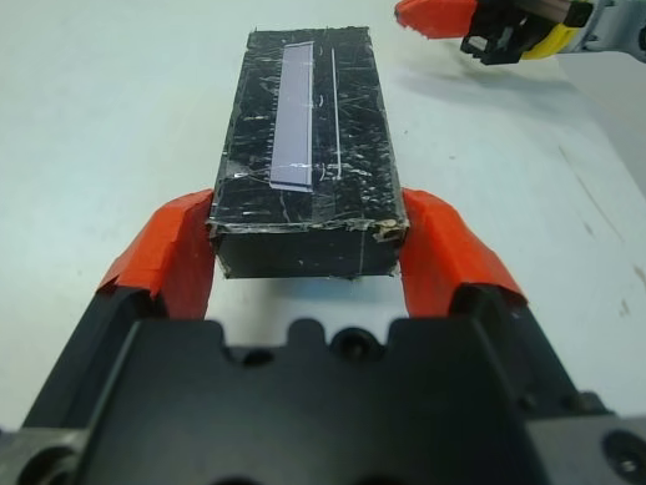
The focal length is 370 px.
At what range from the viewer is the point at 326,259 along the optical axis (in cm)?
11.3

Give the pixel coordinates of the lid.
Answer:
(306,153)

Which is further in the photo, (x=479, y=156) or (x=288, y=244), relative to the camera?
(x=479, y=156)

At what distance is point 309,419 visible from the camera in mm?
47

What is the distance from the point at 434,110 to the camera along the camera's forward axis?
283 millimetres

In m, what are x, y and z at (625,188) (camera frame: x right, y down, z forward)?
(0.220, -0.039, 0.280)

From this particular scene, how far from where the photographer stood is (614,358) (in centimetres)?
18.3

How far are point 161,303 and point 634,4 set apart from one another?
35.1 cm

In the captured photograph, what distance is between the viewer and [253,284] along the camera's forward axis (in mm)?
156

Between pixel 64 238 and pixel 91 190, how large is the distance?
0.03 m

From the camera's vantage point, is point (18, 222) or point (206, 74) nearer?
point (18, 222)

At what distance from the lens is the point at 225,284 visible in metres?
0.15

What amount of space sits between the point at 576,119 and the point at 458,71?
0.11 m

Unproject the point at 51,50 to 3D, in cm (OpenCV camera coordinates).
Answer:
(-16.0, -11.4, 21.2)

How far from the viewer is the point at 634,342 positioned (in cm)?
19.2

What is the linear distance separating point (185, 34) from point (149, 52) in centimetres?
3.8

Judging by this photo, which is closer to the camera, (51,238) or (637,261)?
(51,238)

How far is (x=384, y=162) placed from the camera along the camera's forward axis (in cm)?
11.7
